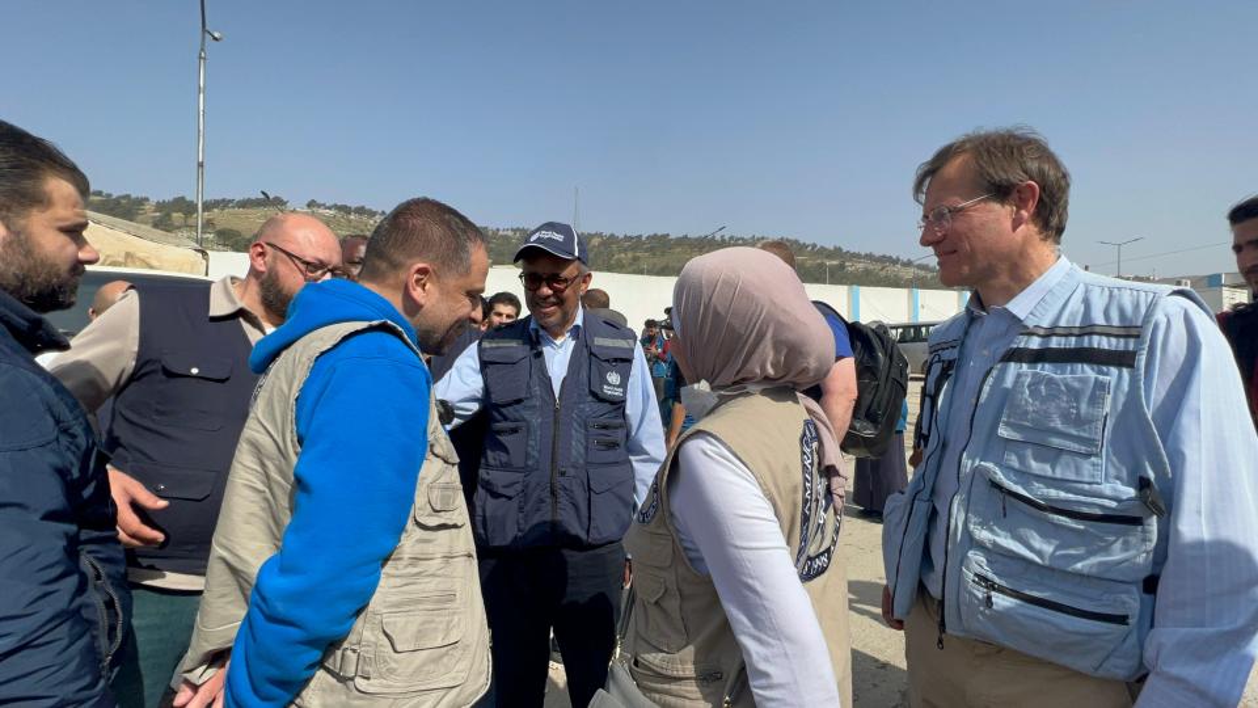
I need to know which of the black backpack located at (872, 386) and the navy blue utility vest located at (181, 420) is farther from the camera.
It would be the black backpack.

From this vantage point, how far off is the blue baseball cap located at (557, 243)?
Looks like 2.06m.

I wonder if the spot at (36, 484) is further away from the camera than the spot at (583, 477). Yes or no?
no

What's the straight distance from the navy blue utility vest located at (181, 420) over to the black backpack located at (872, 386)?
It's about 1.77m.

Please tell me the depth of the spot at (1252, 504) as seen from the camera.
The camera is 1.21m from the spot at (1252, 504).

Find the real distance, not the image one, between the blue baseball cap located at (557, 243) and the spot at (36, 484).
It comes to 1.25m.

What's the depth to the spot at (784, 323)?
Close to 1.21m.

